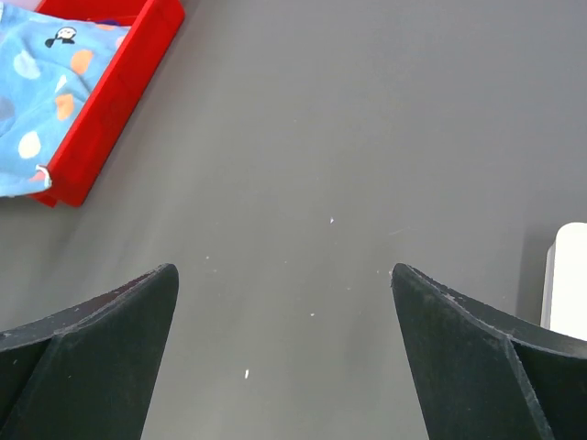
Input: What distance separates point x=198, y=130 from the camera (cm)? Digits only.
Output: 52.8
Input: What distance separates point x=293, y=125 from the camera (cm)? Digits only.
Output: 48.0
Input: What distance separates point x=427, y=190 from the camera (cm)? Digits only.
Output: 38.8
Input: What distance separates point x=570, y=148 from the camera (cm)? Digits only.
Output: 36.2
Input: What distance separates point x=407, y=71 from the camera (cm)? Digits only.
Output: 46.1
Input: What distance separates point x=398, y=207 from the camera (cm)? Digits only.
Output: 39.0
